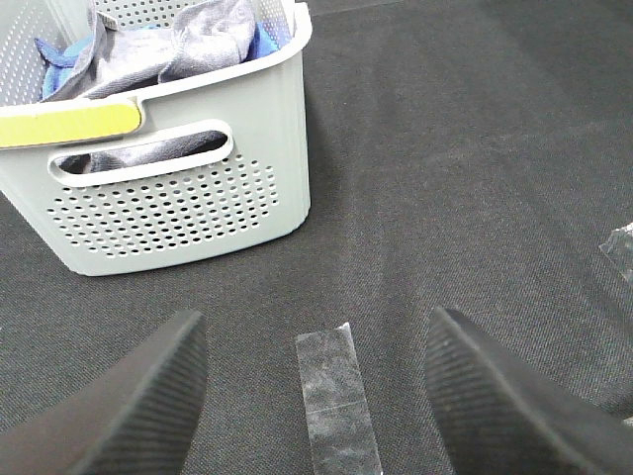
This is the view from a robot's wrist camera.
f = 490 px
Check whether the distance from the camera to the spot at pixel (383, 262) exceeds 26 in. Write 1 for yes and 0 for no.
0

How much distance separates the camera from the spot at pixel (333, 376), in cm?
About 36.7 cm

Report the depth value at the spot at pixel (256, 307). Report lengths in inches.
About 16.1 in

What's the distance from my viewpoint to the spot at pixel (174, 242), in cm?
About 41.5 cm

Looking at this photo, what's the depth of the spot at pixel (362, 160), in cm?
About 51.7 cm

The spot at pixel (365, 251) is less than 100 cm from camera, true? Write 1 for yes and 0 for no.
1

